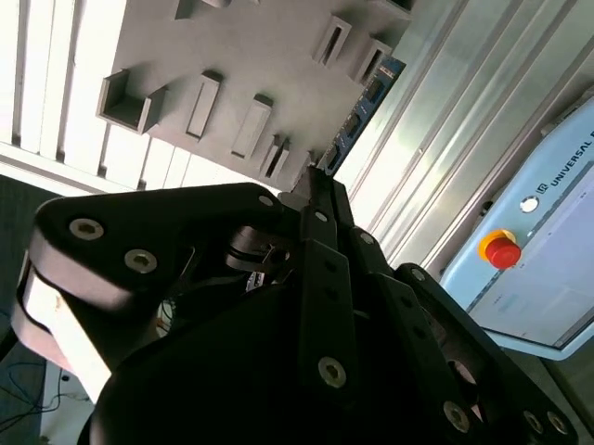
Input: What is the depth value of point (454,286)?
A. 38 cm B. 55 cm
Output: A
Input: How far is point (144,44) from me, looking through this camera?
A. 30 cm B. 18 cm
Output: A
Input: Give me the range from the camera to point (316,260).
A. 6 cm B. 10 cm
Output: B
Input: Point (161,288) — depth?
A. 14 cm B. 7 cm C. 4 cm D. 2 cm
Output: B
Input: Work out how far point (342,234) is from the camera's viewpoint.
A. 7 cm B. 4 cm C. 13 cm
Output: C
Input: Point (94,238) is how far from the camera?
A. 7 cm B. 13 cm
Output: A
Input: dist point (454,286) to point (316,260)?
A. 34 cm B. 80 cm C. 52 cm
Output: A
